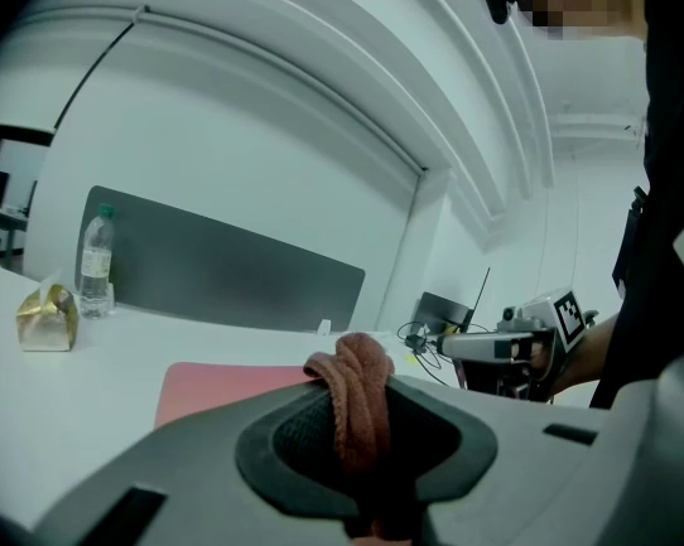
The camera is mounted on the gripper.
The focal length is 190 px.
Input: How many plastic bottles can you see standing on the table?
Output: There is one plastic bottle on the table.
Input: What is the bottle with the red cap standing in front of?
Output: The bottle's cap is green, not red, and it stands in front of a dark grey panel.
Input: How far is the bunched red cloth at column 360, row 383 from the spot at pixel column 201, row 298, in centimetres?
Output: 47.2
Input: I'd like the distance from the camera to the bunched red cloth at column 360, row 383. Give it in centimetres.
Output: 8.6
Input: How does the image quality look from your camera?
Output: Slightly soft, with wide-angle distortion.
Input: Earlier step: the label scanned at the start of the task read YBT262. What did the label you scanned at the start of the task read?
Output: The label read YBT262.
